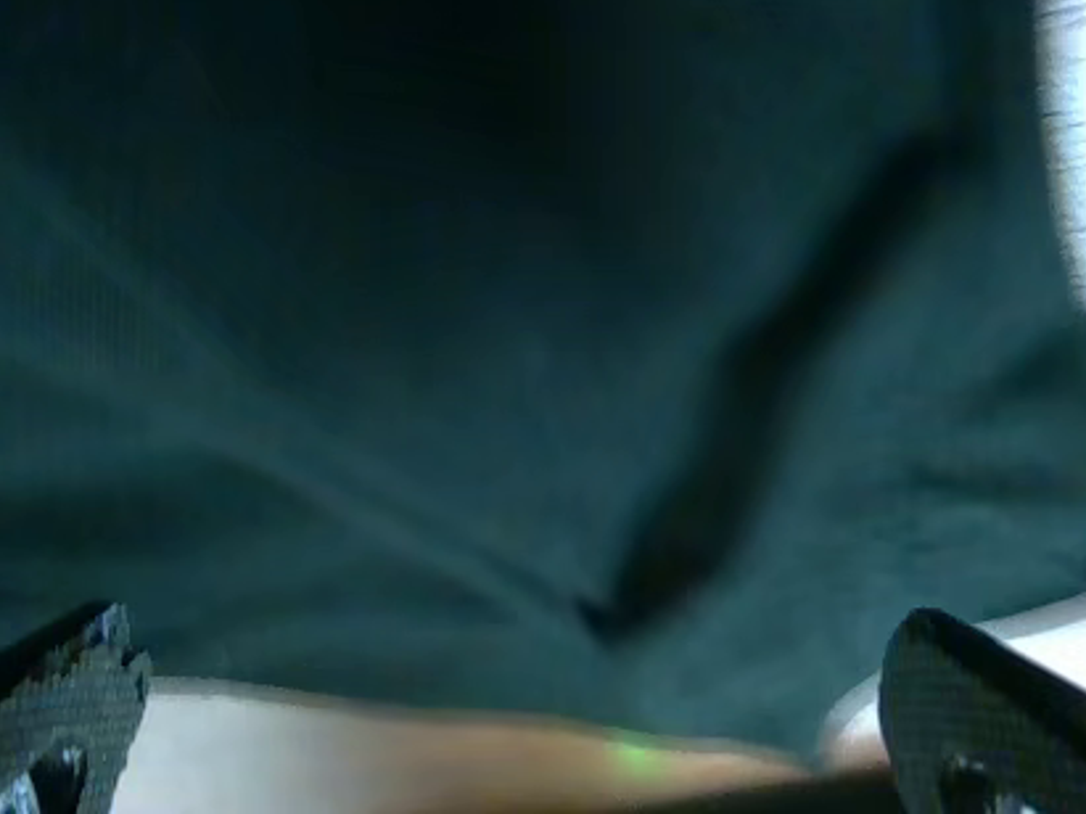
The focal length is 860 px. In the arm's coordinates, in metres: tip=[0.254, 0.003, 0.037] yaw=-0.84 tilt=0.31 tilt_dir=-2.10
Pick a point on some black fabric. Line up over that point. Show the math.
Black fabric: at (373, 270)
Spot straight below the gripper: (481, 366)
Error right in the image ≈ -0.014 m
Error up in the image ≈ 0.018 m
Image right, in the arm's axes = (cos(yaw), sin(yaw)) = (cos(-0.84), sin(-0.84)) = (0.667, -0.745)
Image up, in the arm's axes = (-sin(yaw), cos(yaw)) = (0.745, 0.667)
Move = error right × image right + error up × image up = -0.014 × (0.667, -0.745) + 0.018 × (0.745, 0.667) = (0.004, 0.022) m
Goal = tip + move = (0.254, 0.003) + (0.004, 0.022) = (0.258, 0.025) m
Length of the move = √(0.004² + 0.022²) = 0.022 m
Already lined up (within 0.02 m)? 0.022 ≥ 0.02, so no
